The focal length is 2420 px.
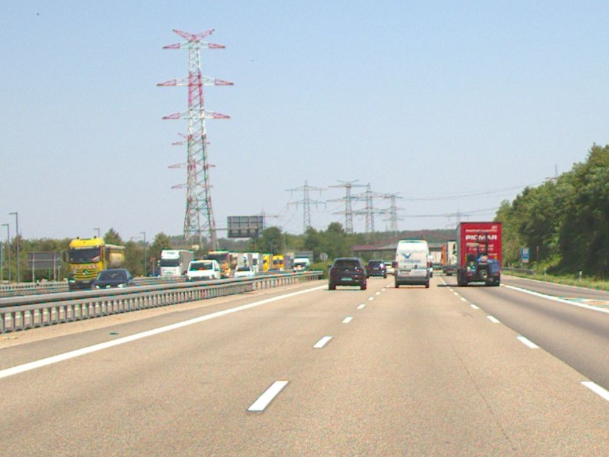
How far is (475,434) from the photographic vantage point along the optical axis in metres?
20.7

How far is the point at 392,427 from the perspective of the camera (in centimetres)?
2156

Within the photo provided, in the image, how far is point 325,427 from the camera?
21513 mm

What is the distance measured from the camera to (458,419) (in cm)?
2274

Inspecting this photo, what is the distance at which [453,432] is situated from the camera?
69.5 feet

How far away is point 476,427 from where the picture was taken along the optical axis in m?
21.6

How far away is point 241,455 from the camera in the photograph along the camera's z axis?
1857 centimetres

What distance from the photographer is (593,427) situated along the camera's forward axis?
21621 mm

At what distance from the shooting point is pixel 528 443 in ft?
64.4
